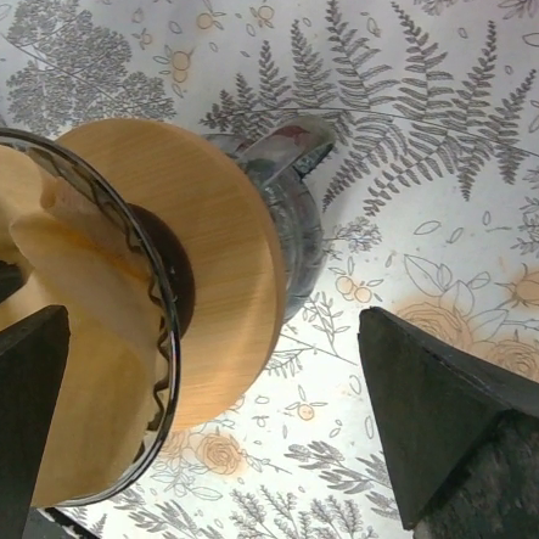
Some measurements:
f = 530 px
(1) what's the side-to-side gap from the fingers to the dripper @ 231,235
Solution: right by 0.6 centimeters
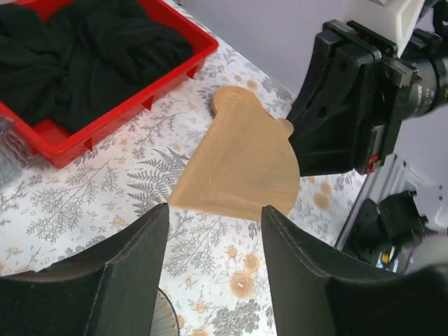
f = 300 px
(2) what's the side-to-side gap from the fingers to the filter @ 236,164
Solution: right by 1.5 centimeters
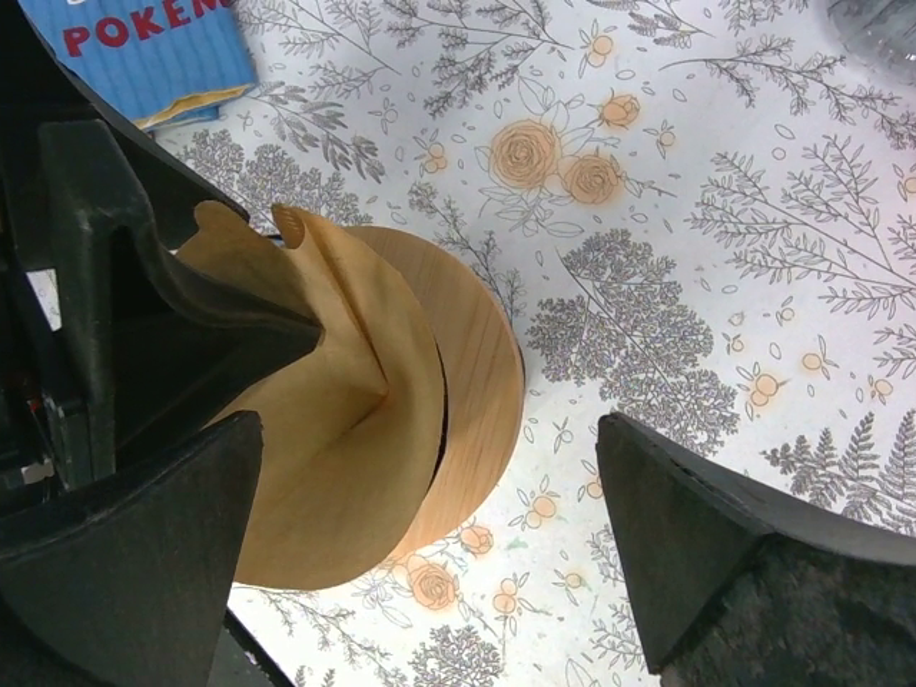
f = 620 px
(3) what's the side-to-side gap from the fingers to the book @ 148,50
A. right by 17.9 centimeters B. left by 17.9 centimeters
Solution: B.
